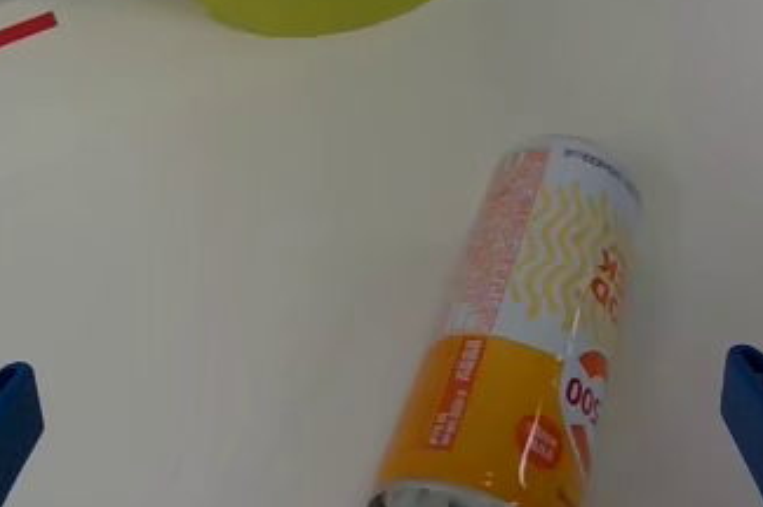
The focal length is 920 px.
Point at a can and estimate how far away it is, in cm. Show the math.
Position in the image: (520, 362)
Opposite edges: (438, 336), (601, 390)
Size in the image = sqrt((601 - 438)^2 + (390 - 336)^2) = 172 px
True size: about 4.6 cm
Depth = focal length * true size / size in the image = 920 * 4.6 / 172 = 24.6 cm
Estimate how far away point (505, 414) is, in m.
0.23
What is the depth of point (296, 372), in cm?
30.5
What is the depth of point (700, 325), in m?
0.30
